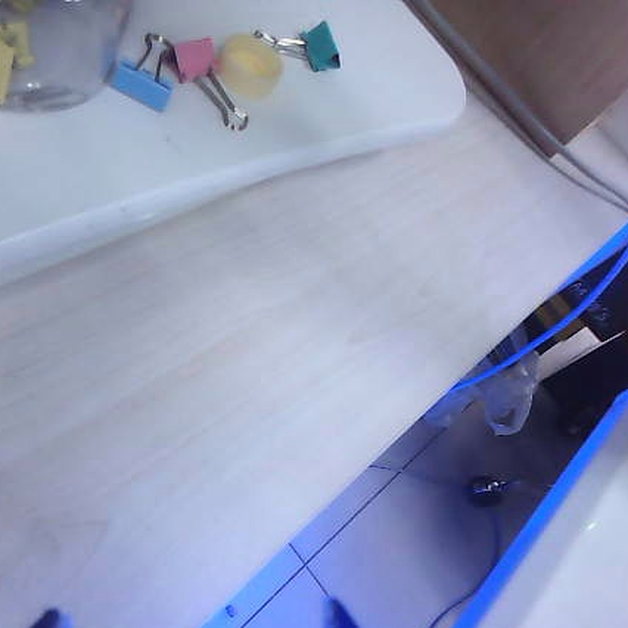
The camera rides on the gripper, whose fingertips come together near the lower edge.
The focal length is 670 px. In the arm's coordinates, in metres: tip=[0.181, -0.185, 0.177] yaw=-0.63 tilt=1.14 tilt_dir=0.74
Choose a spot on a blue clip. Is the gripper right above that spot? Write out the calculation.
Blue clip: pixel (133, 80)
Where the gripper would land: below the image
Offset right in the image ≈ -0.014 m
Offset up in the image ≈ 0.247 m
Image right, in the arm's axes = (cos(yaw), sin(yaw)) = (cos(-0.63), sin(-0.63)) = (0.808, -0.589)
Image up, in the arm's axes = (-sin(yaw), cos(yaw)) = (0.589, 0.808)
Move = offset right · image right + offset up · image up = -0.014 · (0.808, -0.589) + 0.247 · (0.589, 0.808) = (0.134, 0.208) m
Target = tip + move = (0.181, -0.185) + (0.134, 0.208) = (0.315, 0.023) m
Length of the move = √(0.134² + 0.208²) = 0.247 m
Lined up (within 0.02 m)? 0.247 ≥ 0.02, so no
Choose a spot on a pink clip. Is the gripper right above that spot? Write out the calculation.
Pink clip: pixel (195, 55)
Where the gripper would land: below the image
Offset right in the image ≈ 0.012 m
Offset up in the image ≈ 0.280 m
Image right, in the arm's axes = (cos(yaw), sin(yaw)) = (cos(-0.63), sin(-0.63)) = (0.808, -0.589)
Image up, in the arm's axes = (-sin(yaw), cos(yaw)) = (0.589, 0.808)
Move = offset right · image right + offset up · image up = 0.012 · (0.808, -0.589) + 0.280 · (0.589, 0.808) = (0.175, 0.219) m
Target = tip + move = (0.181, -0.185) + (0.175, 0.219) = (0.356, 0.034) m
Length of the move = √(0.175² + 0.219²) = 0.280 m
Lined up (within 0.02 m)? 0.280 ≥ 0.02, so no
